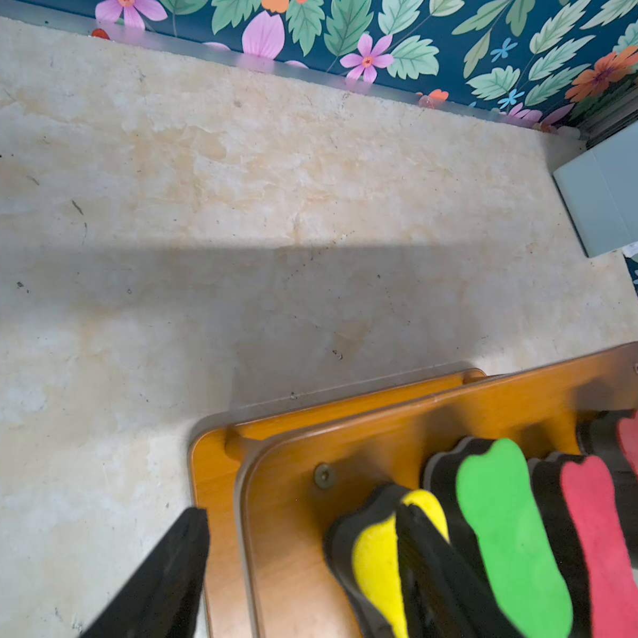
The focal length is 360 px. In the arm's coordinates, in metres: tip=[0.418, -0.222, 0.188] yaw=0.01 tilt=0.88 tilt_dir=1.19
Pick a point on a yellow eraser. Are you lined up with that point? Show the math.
Yellow eraser: pixel (371, 559)
Spot straight below the gripper: (274, 508)
Gap right in the picture ≈ 0.025 m
Gap up in the picture ≈ -0.013 m
Picture right, in the arm's axes = (cos(yaw), sin(yaw)) = (cos(0.01), sin(0.01)) = (1.000, 0.010)
Picture up, in the arm's axes = (-sin(yaw), cos(yaw)) = (-0.010, 1.000)
Move = gap right * picture right + gap up * picture up = 0.025 * (1.000, 0.010) + (-0.013) * (-0.010, 1.000) = (0.025, -0.013) m
Target = tip + move = (0.418, -0.222) + (0.025, -0.013) = (0.443, -0.235) m
Distance to move = sqrt(0.025^2 + (-0.013)^2) = 0.028 m
Lined up (within 0.02 m)? 0.028 >= 0.02, so no
